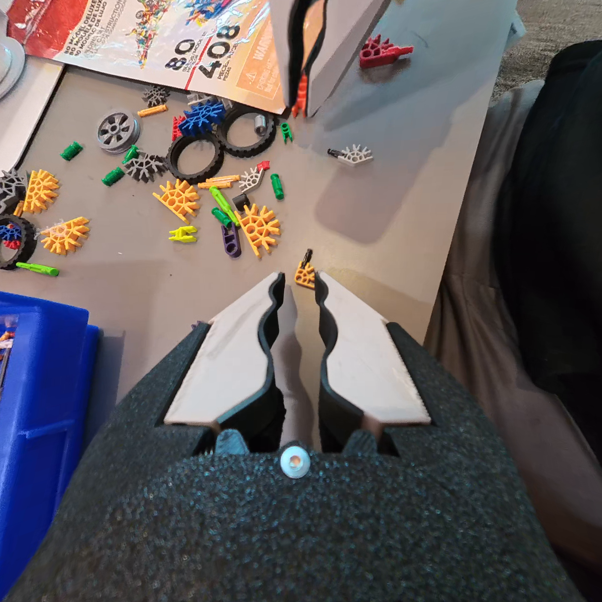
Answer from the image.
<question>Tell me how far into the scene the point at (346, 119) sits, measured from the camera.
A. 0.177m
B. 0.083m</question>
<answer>A</answer>
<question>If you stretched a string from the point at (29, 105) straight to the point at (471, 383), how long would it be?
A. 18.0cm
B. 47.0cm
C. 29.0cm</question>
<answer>B</answer>
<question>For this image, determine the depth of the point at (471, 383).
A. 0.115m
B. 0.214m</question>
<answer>B</answer>
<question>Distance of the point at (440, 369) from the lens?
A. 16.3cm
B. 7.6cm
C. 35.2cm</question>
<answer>B</answer>
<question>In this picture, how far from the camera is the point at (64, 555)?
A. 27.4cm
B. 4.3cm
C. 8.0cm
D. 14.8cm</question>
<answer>B</answer>
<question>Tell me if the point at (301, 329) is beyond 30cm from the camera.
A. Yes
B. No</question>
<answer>B</answer>
